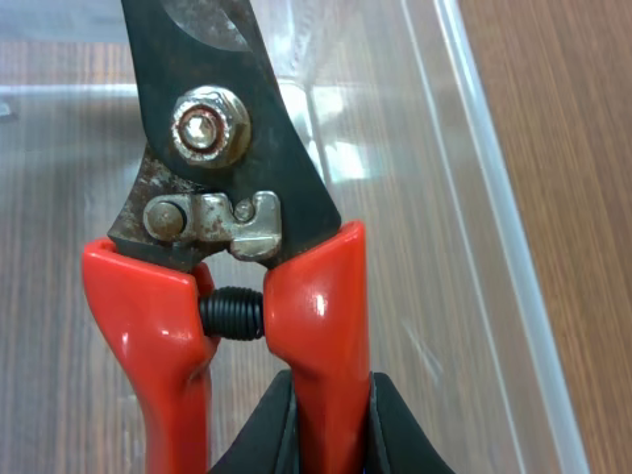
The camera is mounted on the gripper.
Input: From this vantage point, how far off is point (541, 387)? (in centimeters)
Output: 21.2 centimeters
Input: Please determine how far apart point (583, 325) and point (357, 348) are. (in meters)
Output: 0.210 meters
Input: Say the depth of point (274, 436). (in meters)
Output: 0.065 meters
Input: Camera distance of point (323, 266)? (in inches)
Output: 2.8 inches
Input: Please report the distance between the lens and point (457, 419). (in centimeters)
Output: 19.6 centimeters
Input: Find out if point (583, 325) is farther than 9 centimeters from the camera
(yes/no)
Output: yes
